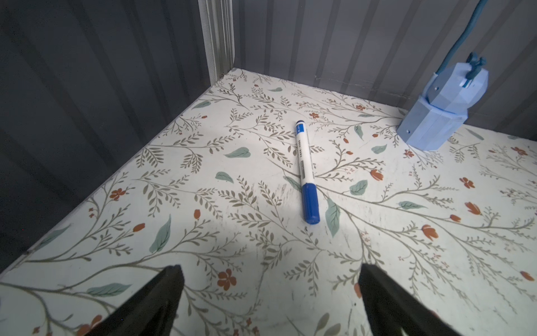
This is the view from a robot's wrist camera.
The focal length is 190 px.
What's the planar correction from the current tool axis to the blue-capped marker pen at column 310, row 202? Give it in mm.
Move 43 mm to the right and 26 mm down.
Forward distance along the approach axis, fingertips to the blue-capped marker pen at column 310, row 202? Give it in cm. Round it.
The blue-capped marker pen at column 310, row 202: 9 cm.
